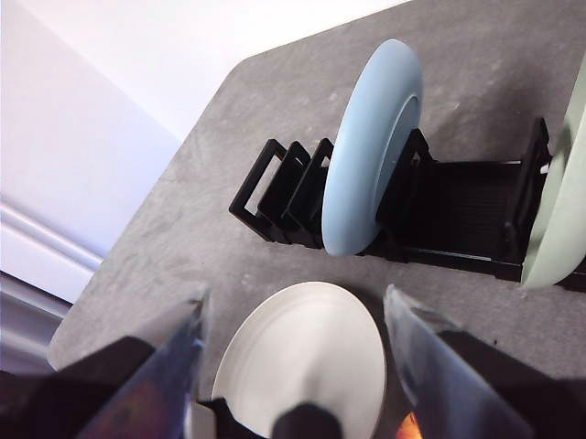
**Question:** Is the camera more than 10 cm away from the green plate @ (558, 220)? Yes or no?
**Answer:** Yes

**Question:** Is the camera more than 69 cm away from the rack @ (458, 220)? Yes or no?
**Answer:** No

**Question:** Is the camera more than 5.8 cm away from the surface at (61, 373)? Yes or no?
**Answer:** Yes

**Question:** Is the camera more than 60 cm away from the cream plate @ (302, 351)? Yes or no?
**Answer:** No

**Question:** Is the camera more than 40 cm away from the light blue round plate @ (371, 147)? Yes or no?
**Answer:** No

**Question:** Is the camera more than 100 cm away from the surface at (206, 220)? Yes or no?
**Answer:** No

